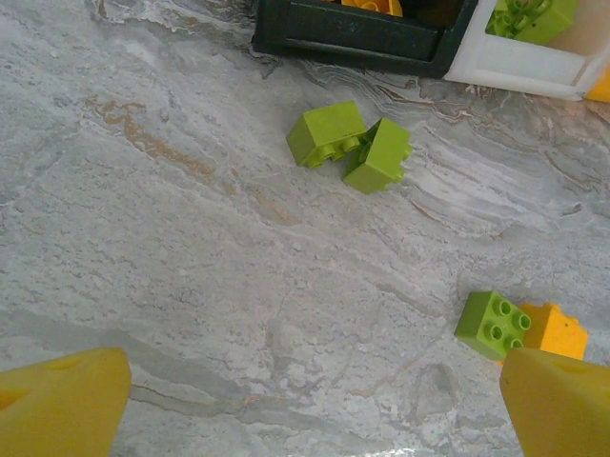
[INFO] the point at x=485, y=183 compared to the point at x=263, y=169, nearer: the point at x=263, y=169
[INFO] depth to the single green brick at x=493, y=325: 213 millimetres
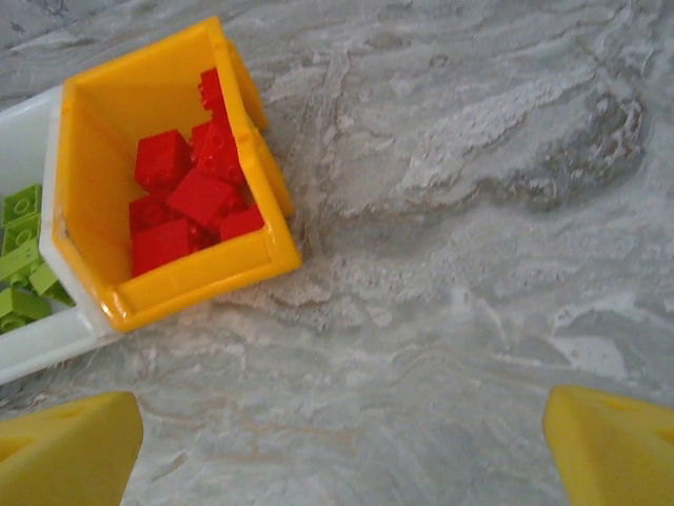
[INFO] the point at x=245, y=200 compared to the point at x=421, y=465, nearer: the point at x=421, y=465
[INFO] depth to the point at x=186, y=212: 265 millimetres
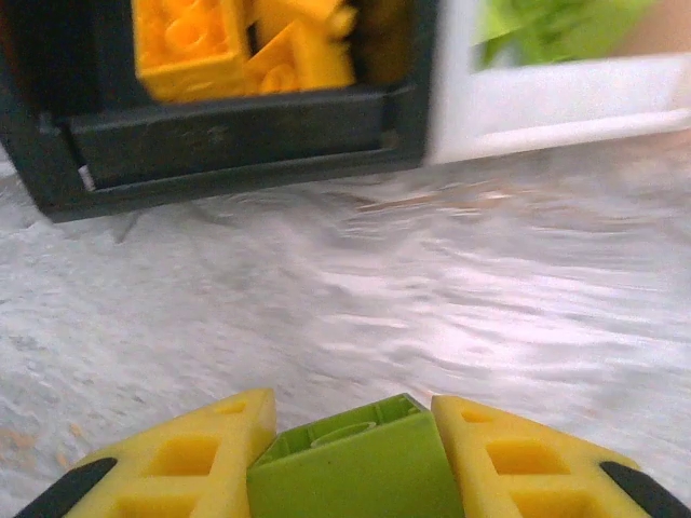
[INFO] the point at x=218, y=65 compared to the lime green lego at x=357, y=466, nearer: the lime green lego at x=357, y=466
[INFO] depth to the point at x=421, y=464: 71 millimetres
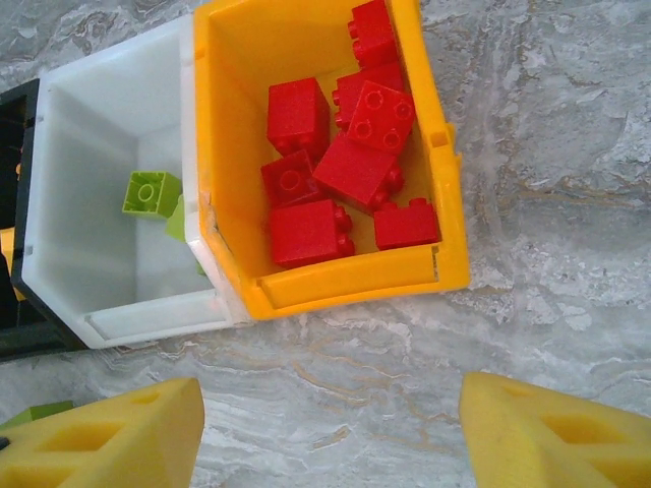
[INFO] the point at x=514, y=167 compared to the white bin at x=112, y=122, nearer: the point at x=514, y=167
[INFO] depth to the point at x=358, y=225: 247 millimetres
